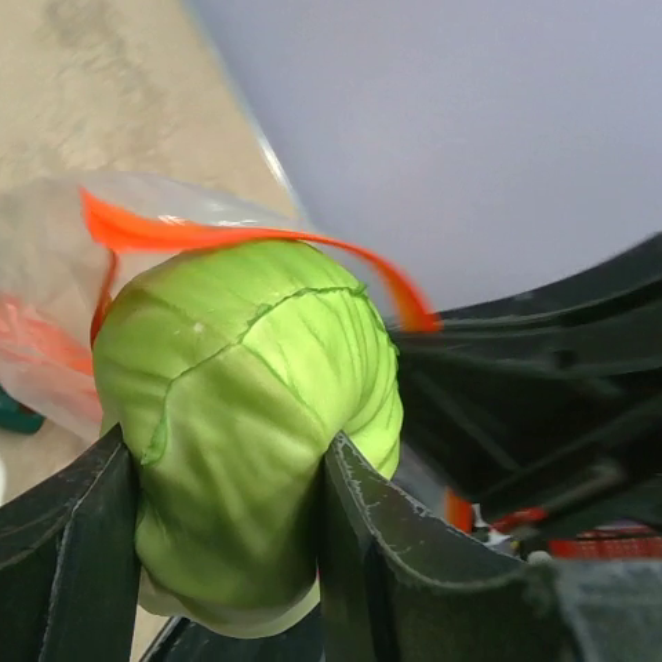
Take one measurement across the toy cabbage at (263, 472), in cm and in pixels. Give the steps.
Physical size ≈ 8.1 cm
Opposite edges: (225, 250), (290, 626)
Size in pixels = √((290 - 225)² + (626 - 250)²) = 382 px
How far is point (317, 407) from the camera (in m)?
0.12
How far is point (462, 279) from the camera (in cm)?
68.0
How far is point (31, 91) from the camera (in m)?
0.43
